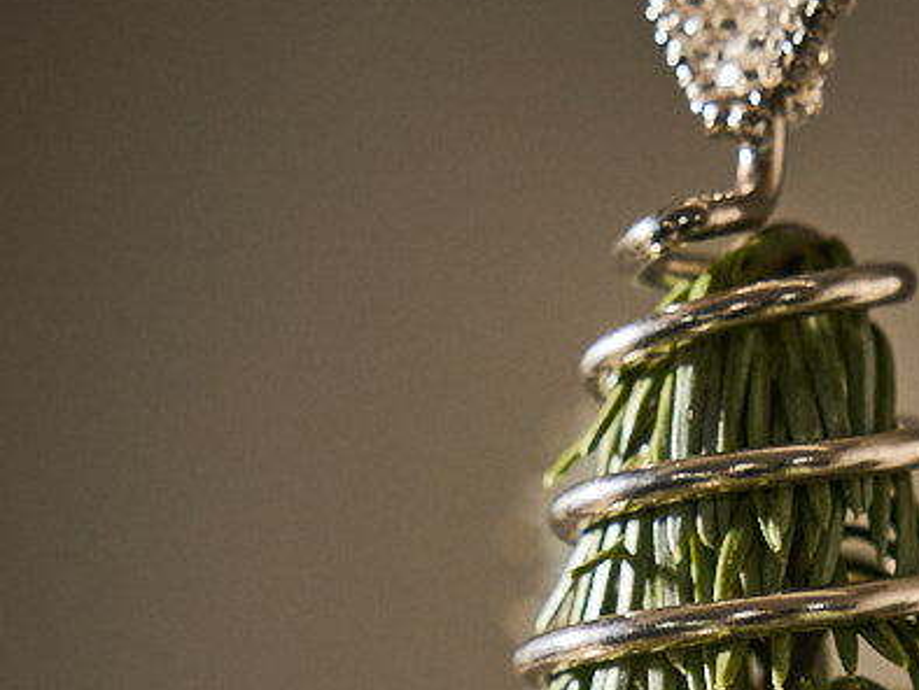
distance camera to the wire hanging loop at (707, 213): 7.7 in
